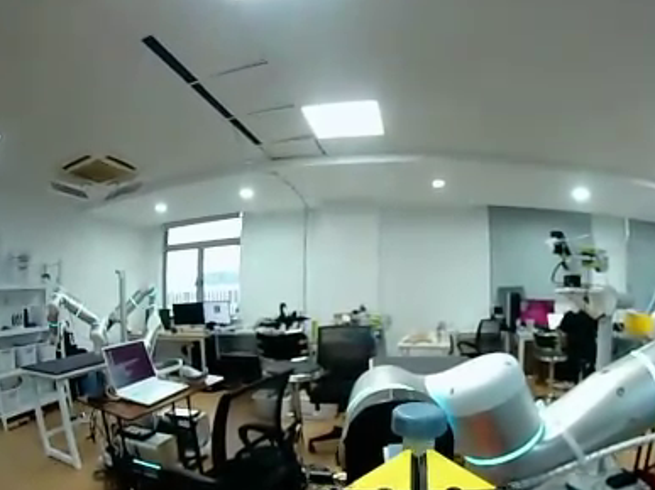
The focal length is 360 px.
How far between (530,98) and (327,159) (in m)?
2.013

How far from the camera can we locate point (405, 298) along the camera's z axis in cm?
476.4

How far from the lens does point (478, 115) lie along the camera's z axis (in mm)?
2591

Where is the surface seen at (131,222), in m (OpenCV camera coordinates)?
(-3.324, -0.544, 5.412)

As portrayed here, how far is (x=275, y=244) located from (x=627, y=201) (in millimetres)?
4949

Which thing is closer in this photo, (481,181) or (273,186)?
(481,181)

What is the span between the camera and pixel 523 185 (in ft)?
12.321

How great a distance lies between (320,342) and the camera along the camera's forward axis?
299.0 cm

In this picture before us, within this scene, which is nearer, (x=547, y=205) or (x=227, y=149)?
(x=227, y=149)

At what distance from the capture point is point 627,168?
2.796 metres

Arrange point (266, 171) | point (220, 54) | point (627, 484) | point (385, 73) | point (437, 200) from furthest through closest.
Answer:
point (437, 200) → point (266, 171) → point (385, 73) → point (220, 54) → point (627, 484)

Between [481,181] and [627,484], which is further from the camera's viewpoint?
[481,181]

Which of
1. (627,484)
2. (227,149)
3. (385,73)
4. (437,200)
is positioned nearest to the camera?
(627,484)

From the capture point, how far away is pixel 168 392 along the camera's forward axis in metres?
1.610

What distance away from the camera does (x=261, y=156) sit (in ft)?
11.970

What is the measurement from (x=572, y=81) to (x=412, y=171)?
2036 mm

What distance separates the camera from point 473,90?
87.70 inches

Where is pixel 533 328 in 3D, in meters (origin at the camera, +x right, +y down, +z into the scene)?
(2.536, 0.982, 3.824)

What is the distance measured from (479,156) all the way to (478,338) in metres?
2.165

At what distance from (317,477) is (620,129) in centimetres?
355.4

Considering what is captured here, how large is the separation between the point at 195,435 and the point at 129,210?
12.699 feet

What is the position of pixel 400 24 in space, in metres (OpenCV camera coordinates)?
(0.297, -1.220, 1.664)

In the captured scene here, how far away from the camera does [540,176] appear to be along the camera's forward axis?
339.6 cm
